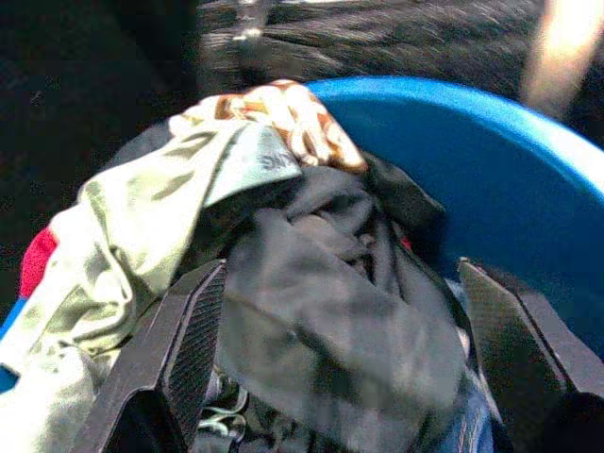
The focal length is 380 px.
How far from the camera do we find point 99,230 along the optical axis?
17.9cm

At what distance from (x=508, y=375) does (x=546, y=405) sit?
1.5 centimetres

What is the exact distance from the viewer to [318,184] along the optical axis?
0.669 ft

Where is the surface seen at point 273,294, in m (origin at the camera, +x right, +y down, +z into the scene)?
(-0.012, 0.031, 0.165)

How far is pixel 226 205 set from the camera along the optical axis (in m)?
0.184

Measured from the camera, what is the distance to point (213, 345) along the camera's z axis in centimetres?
9.8

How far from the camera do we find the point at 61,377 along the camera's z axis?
0.156m

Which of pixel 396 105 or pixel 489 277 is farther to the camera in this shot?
pixel 396 105

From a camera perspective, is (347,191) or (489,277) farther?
(347,191)

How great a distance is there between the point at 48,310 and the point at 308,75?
8.07 inches

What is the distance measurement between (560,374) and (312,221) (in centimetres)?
13.3

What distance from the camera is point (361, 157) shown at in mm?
238

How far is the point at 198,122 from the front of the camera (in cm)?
22.4

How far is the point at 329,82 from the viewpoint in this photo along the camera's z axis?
0.245m

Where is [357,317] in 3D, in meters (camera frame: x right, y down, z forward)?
(0.022, 0.039, 0.155)

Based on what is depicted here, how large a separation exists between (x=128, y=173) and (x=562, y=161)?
198 mm

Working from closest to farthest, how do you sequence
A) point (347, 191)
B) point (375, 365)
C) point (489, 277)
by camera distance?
point (489, 277)
point (375, 365)
point (347, 191)

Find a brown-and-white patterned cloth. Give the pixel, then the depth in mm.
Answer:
[284, 108], 218 mm
